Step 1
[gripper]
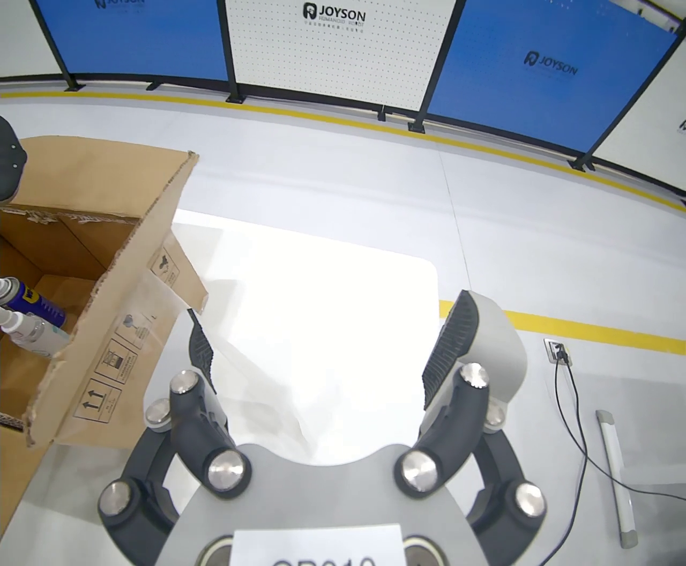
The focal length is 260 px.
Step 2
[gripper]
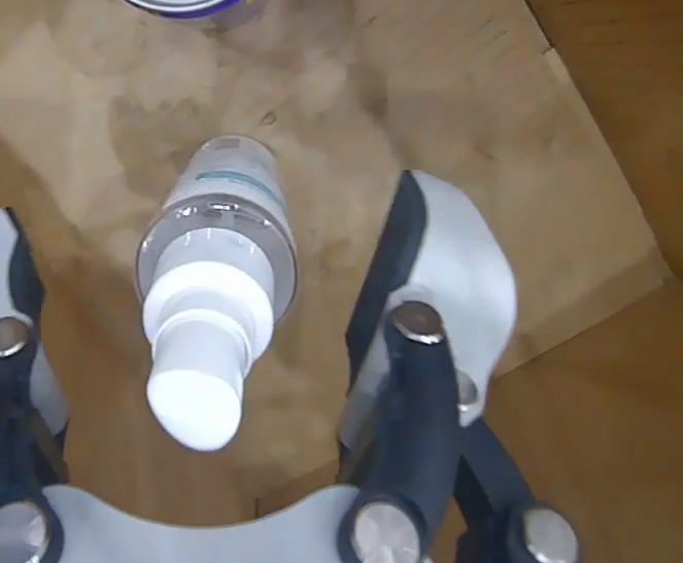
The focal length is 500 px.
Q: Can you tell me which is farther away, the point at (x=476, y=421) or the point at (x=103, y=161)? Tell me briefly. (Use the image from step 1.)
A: The point at (x=103, y=161) is further away.
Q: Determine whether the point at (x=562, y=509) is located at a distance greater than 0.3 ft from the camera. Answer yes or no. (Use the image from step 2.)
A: yes
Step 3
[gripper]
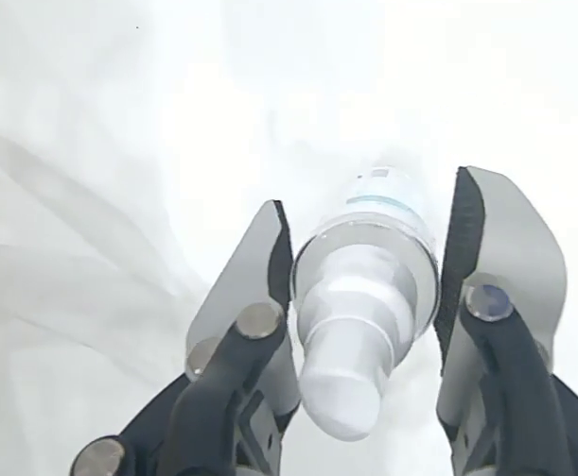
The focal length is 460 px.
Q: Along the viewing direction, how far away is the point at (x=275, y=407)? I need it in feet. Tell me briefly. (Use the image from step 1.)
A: The camera is 1 ft from the point at (x=275, y=407).
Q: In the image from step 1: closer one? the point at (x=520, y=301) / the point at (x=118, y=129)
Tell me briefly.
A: The point at (x=520, y=301) is the nearer one.
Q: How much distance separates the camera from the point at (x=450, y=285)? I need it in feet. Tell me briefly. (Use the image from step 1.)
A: Maybe 4 ft.
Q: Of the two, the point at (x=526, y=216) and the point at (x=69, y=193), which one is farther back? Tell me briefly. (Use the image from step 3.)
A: The point at (x=69, y=193) is farther.
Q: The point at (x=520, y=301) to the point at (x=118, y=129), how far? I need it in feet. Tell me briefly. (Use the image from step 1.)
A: Straight line: 9 ft.
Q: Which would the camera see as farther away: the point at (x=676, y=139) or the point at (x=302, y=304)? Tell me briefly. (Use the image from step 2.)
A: The point at (x=302, y=304) is deeper.
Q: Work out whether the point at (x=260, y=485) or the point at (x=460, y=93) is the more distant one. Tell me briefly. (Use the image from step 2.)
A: The point at (x=260, y=485) lies farther out.
